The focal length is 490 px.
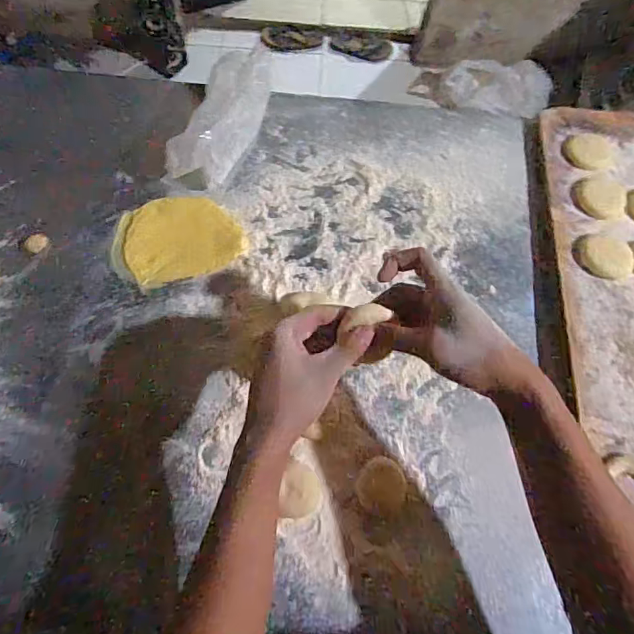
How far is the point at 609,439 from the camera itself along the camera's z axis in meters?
0.532

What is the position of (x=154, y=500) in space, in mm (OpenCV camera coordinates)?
(-166, 178, 510)

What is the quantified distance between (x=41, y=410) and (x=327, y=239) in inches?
14.62

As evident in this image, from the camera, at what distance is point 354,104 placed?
66.2 centimetres

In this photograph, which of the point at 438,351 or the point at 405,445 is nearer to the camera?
the point at 438,351

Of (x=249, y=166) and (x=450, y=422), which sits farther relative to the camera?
(x=249, y=166)

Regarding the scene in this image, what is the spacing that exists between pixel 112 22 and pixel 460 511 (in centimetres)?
164.5

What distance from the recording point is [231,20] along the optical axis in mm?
1846

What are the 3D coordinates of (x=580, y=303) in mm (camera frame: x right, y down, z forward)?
(289, -23, 575)

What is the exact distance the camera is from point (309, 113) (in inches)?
25.03

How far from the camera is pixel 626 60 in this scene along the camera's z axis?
159.9 centimetres

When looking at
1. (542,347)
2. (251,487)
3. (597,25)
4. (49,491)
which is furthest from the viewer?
(597,25)

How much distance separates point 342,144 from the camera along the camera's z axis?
24.79 inches

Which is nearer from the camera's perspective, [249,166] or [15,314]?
[15,314]

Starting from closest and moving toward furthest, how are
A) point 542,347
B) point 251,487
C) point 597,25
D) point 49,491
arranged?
point 251,487 → point 49,491 → point 542,347 → point 597,25

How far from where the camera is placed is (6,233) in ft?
1.812

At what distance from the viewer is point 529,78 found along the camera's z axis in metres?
1.661

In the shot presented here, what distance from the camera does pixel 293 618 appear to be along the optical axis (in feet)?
1.581

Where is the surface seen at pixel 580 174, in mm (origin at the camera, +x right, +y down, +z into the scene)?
(327, -185, 624)

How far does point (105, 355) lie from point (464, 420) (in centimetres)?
39.2

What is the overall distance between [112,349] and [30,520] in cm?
17.8

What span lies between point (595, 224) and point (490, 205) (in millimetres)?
118

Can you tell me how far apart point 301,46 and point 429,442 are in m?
1.731
